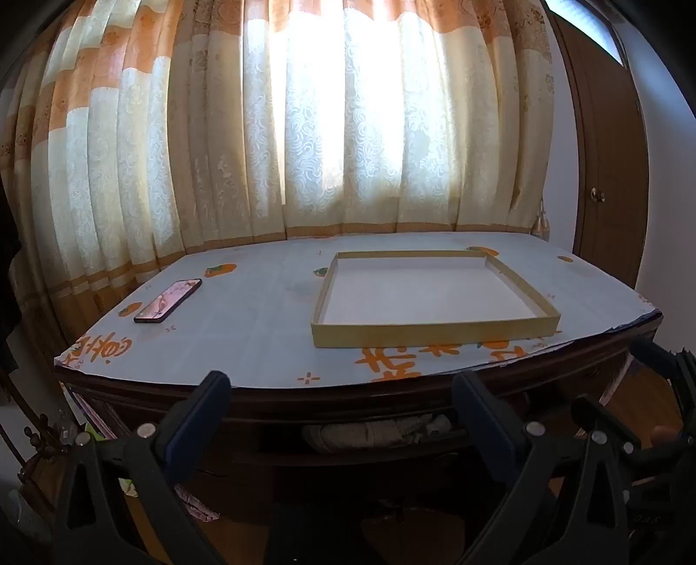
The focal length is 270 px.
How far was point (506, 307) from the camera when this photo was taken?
12.77 inches

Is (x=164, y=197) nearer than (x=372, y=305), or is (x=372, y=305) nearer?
(x=372, y=305)

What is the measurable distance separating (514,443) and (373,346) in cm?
22.2

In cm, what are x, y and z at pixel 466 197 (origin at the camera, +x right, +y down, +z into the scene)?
(37.0, -29.3, 67.7)

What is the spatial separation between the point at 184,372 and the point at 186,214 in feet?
1.985

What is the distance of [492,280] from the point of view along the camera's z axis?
410 millimetres

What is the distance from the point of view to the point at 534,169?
60.5 cm

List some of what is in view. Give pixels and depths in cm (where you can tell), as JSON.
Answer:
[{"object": "partly open drawer", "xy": [348, 452]}, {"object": "shallow cardboard tray", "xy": [435, 334], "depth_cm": 26.6}, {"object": "phone", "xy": [168, 300], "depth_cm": 41.1}]

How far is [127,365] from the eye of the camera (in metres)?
0.253

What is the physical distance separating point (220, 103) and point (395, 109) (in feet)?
1.532

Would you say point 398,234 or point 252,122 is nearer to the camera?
point 252,122

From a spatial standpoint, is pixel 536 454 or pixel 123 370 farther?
pixel 123 370

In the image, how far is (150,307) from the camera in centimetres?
39.3

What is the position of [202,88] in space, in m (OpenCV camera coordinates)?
(-0.374, -0.569, 0.483)

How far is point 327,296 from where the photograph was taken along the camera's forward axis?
0.377m

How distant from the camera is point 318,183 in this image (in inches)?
25.89

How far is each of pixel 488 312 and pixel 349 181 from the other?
19.73 inches

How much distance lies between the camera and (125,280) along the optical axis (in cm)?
67.5
